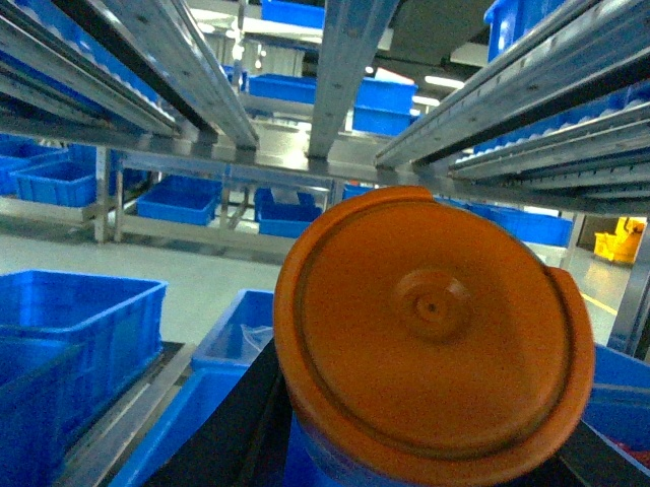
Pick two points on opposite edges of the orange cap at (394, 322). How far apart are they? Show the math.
Real span: about 5.0 cm
Opposite edges: (290, 253), (567, 437)
Span in the image = sqrt((567 - 290)^2 + (437 - 253)^2) = 333 px
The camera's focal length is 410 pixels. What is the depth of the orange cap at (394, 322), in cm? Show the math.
Depth = focal length * real span / span in the image = 410 * 5.0 / 333 = 6.2 cm
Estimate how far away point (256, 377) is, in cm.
7.3
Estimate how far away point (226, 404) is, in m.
0.071
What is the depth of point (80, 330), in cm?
56.1
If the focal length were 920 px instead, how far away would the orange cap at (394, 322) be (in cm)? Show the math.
Depth = focal length * real span / span in the image = 920 * 5.0 / 333 = 13.8 cm
